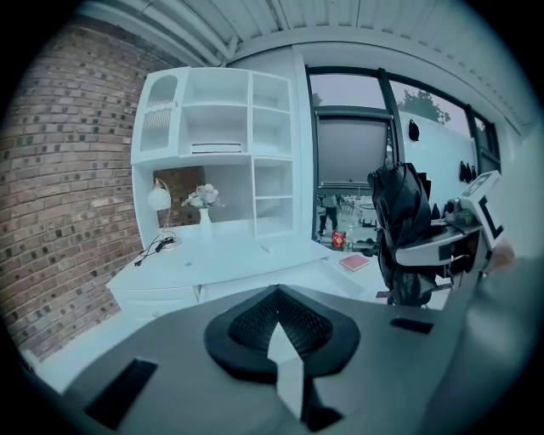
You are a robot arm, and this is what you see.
[request] Is the point at (297, 159) nearer to the camera than the point at (347, 253), or the other way round?
[reply] the point at (297, 159)
[request] Is the point at (238, 181) nearer to the camera than the point at (297, 119), or the other way round?
[reply] the point at (297, 119)
[request] what depth is the point at (354, 120) at
[reply] roughly 103.0 cm
[request] How much distance separates the camera from the point at (244, 205)?
[reply] roughly 124.6 cm
[request] Estimate the distance that separates the point at (238, 181) and the point at (349, 131).
[reply] roughly 127.5 cm
[request] What depth would a depth sensor at the camera report for the point at (349, 131)?
[reply] roughly 107.7 cm
